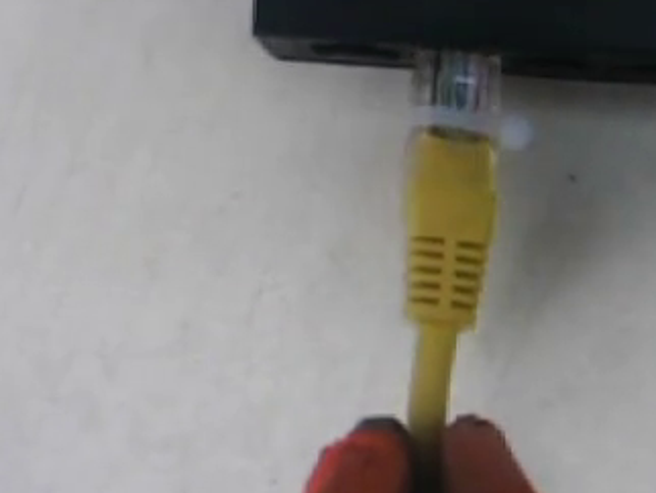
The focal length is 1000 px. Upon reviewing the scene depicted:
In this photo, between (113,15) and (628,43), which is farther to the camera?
(113,15)

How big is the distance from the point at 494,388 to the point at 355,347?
22mm

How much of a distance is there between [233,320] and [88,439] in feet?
0.091

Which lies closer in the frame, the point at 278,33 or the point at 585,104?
the point at 278,33

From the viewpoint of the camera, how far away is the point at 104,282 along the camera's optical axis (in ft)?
0.509

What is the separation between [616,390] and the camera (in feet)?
0.495

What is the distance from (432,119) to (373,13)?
16mm

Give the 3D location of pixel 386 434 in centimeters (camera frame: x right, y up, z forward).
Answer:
(0.6, -2.0, 10.8)

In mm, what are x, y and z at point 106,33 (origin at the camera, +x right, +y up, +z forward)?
(-33, 32, 154)

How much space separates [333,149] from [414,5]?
0.033m

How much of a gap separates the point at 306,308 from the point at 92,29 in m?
0.053

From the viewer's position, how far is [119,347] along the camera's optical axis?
6.12 inches

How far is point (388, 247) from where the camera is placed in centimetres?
15.2

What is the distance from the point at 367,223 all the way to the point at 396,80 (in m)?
0.022

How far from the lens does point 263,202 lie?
153mm

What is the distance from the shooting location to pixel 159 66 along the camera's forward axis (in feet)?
0.503

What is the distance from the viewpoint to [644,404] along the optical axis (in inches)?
5.93

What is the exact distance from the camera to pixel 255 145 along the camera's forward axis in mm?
153

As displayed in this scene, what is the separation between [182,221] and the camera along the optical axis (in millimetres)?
154

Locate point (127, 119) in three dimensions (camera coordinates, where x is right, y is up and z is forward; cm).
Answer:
(-3.0, 1.9, 15.4)

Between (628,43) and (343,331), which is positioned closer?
(628,43)
